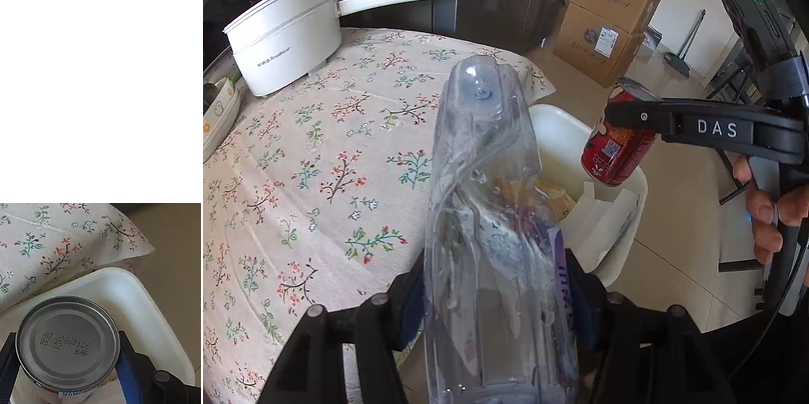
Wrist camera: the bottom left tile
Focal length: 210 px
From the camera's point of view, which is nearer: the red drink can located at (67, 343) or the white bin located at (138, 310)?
the red drink can
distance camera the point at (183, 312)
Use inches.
23.1 inches
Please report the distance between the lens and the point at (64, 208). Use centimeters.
29.1 centimeters
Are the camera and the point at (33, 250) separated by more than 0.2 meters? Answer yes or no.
yes
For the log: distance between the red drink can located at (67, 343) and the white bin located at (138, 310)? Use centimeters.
23.2 centimeters
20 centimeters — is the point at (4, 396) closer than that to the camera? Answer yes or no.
yes
